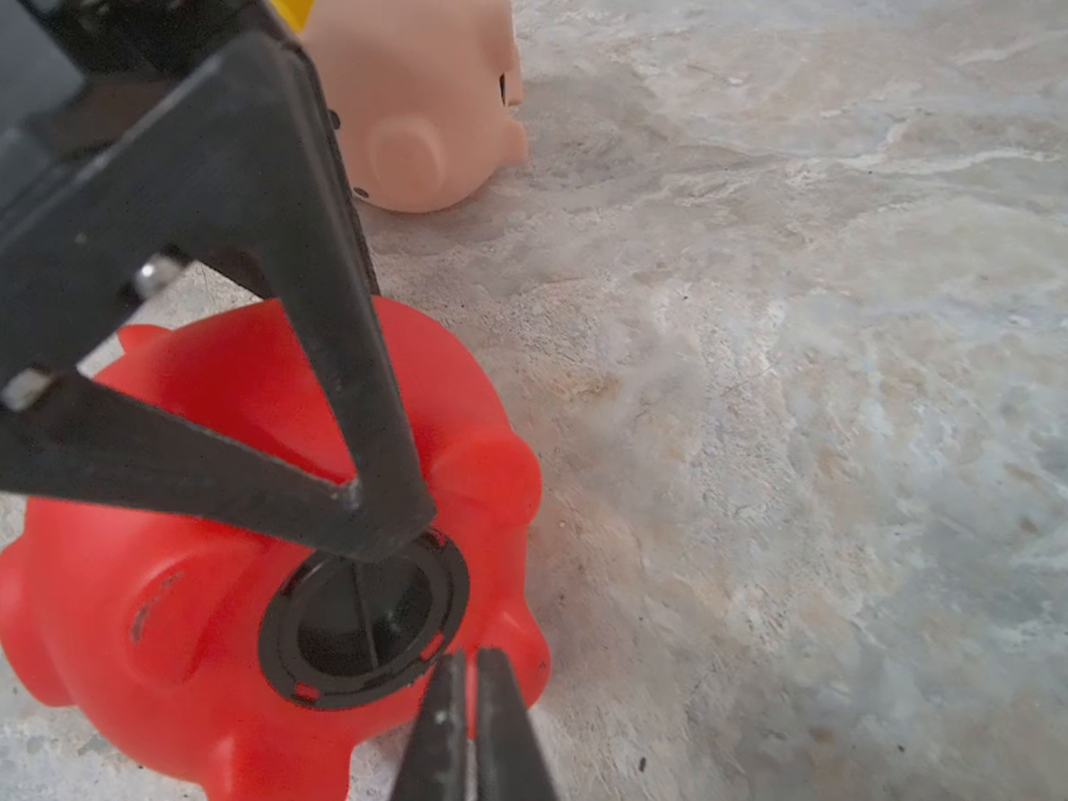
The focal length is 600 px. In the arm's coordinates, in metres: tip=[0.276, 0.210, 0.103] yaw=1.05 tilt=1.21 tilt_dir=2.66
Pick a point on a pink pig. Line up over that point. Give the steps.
Pink pig: at (408, 30)
Going straight down, the gripper lands at: (505, 785)
Offset right in the picture ≈ -0.026 m
Offset up in the picture ≈ 0.220 m
Picture right, in the arm's axes = (cos(yaw), sin(yaw)) = (cos(1.05), sin(1.05)) = (0.498, 0.867)
Picture up, in the arm's axes = (-sin(yaw), cos(yaw)) = (-0.867, 0.498)
Move = offset right · picture right + offset up · picture up = -0.026 · (0.498, 0.867) + 0.220 · (-0.867, 0.498) = (-0.204, 0.087) m
Target = tip + move = (0.276, 0.210) + (-0.204, 0.087) = (0.072, 0.297) m
Length of the move = √((-0.204)² + 0.087²) = 0.222 m
Already lined up (within 0.02 m)? 0.222 ≥ 0.02, so no
